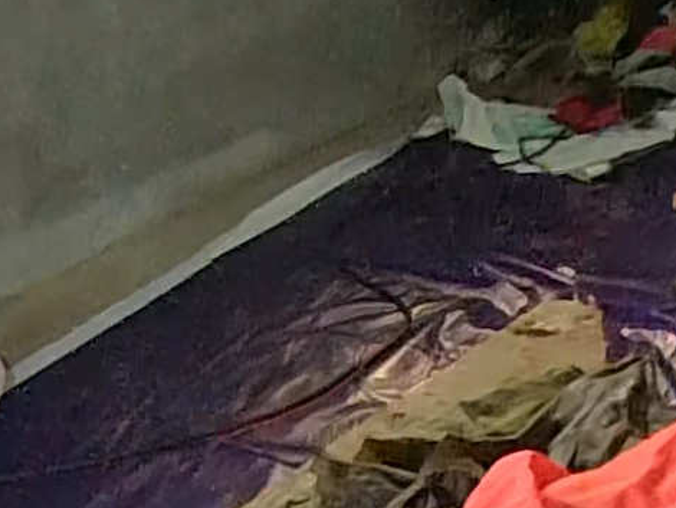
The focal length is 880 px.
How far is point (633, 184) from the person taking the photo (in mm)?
2167

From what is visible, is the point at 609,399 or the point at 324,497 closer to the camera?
the point at 324,497

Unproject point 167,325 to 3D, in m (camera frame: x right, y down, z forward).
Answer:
(-0.324, 0.137, 1.647)

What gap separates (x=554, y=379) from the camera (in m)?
0.701

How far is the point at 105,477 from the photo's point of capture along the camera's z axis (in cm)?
129.6

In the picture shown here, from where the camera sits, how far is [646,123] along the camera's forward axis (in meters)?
2.380

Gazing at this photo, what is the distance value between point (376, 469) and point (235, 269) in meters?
1.175

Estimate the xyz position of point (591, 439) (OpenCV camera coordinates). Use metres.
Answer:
(0.172, 0.127, 0.609)

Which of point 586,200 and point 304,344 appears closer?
point 304,344

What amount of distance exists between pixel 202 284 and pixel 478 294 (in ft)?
1.710

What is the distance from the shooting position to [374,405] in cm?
140.4

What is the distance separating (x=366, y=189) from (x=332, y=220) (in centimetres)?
9.4

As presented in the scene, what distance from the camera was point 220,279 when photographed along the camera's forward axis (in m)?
1.696

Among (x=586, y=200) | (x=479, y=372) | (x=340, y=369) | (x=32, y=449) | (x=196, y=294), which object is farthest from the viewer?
(x=586, y=200)

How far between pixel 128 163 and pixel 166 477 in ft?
2.150

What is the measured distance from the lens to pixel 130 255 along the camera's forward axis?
6.361 ft

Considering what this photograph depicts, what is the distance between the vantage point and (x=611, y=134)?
2357 mm

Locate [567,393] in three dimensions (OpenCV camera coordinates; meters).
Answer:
(0.174, 0.107, 0.681)

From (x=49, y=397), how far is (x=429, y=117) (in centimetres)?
149.2

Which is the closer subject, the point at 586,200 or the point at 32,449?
the point at 32,449

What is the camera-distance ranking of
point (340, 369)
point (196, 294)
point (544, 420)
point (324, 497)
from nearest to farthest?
point (324, 497) < point (544, 420) < point (340, 369) < point (196, 294)

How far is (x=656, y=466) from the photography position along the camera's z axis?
0.357m

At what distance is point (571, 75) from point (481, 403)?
214.1 centimetres
